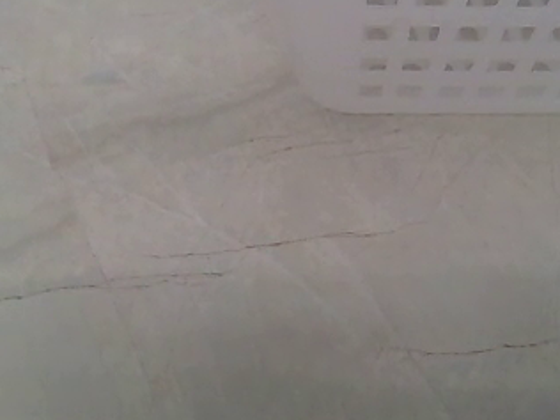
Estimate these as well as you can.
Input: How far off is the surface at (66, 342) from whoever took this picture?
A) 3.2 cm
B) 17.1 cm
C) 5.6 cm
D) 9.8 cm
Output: B
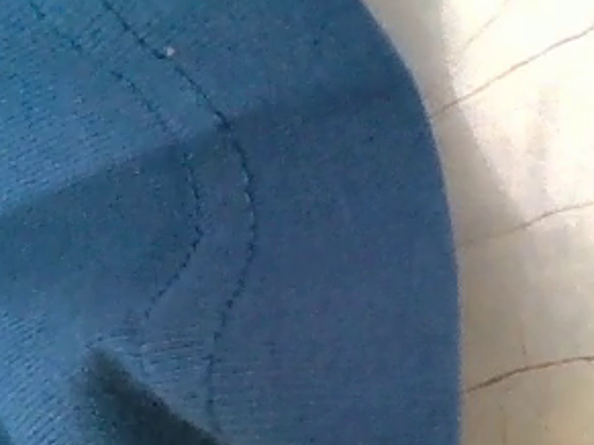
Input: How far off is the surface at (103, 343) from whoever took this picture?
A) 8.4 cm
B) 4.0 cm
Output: A
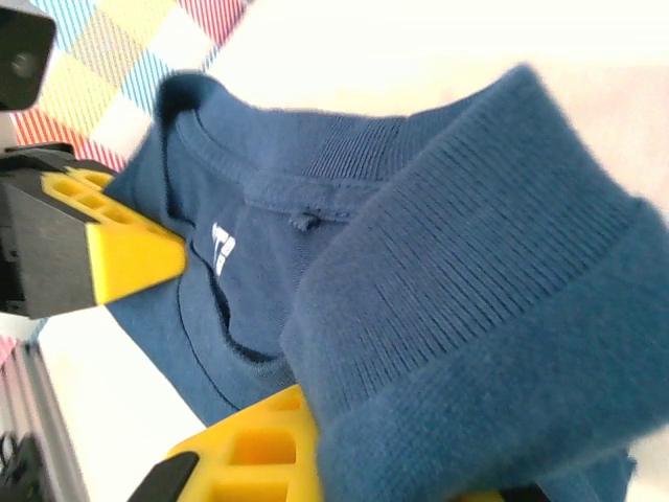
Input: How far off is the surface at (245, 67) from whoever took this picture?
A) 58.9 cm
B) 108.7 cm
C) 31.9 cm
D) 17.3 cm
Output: A
